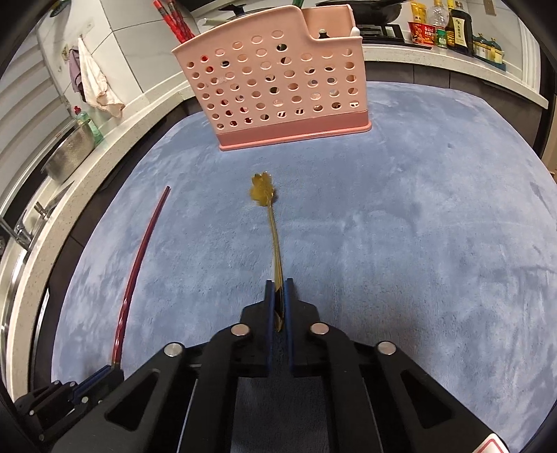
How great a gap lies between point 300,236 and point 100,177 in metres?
0.430

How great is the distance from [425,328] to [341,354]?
65 millimetres

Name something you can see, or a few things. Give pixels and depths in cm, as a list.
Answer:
- spoon [264, 190]: 16.4 cm
- basket [278, 87]: 17.3 cm

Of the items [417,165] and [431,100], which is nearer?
[417,165]

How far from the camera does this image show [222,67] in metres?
0.158

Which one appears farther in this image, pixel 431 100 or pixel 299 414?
pixel 431 100

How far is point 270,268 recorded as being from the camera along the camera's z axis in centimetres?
13.8

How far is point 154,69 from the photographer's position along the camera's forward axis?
0.520 meters

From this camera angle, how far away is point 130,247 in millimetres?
197

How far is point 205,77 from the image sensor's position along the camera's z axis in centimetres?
16.9

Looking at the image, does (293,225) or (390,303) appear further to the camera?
(293,225)

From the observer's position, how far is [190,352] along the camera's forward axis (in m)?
0.068

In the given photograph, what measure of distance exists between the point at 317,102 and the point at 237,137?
10.2 cm

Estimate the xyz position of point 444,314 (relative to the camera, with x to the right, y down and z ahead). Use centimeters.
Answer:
(9.3, 4.5, 9.0)

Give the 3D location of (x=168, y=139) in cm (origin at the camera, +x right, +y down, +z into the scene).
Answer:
(-22.1, -18.8, 35.7)

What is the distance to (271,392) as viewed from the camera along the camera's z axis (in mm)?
93

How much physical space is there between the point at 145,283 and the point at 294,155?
0.185m

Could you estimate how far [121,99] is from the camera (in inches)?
20.07
